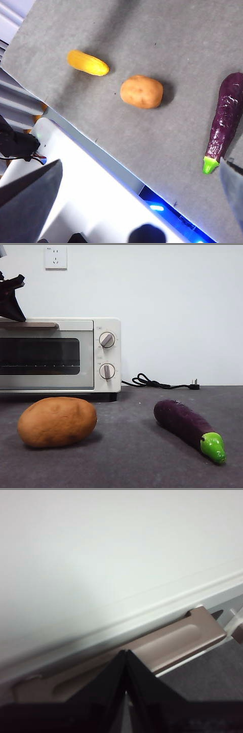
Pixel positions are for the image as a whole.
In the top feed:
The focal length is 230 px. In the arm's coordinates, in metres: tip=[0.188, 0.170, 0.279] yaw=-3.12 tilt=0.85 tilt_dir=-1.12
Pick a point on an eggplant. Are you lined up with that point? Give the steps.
Eggplant: at (227, 119)
Going straight down, the gripper lands at: (215, 195)
Gap right in the image: about 0.035 m
Gap up in the image: about 0.107 m
Image right, in the arm's axes = (cos(yaw), sin(yaw)) = (cos(-3.12), sin(-3.12)) = (-1.000, -0.022)
Image up, in the arm's axes = (-sin(yaw), cos(yaw)) = (0.022, -1.000)
Move = gap right * image right + gap up * image up = 0.035 * (-1.000, -0.022) + 0.107 * (0.022, -1.000) = (-0.033, -0.108) m
New position = tip + move = (0.188, 0.170) + (-0.033, -0.108) = (0.155, 0.062) m
Length of the move = sqrt((-0.033)^2 + (-0.108)^2) = 0.113 m
Lined up (within 0.02 m)? 0.113 >= 0.02, so no
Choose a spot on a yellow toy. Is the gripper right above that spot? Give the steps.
Yellow toy: at (87, 62)
Going straight down, the gripper lands at: (215, 195)
Gap right in the image: about -0.249 m
Gap up in the image: about 0.293 m
Image right, in the arm's axes = (cos(yaw), sin(yaw)) = (cos(-3.12), sin(-3.12)) = (-1.000, -0.022)
Image up, in the arm's axes = (-sin(yaw), cos(yaw)) = (0.022, -1.000)
Move = gap right * image right + gap up * image up = -0.249 * (-1.000, -0.022) + 0.293 * (0.022, -1.000) = (0.255, -0.288) m
New position = tip + move = (0.188, 0.170) + (0.255, -0.288) = (0.443, -0.118) m
Length of the move = sqrt(0.255^2 + (-0.288)^2) = 0.385 m
Lined up (within 0.02 m)? 0.385 >= 0.02, so no
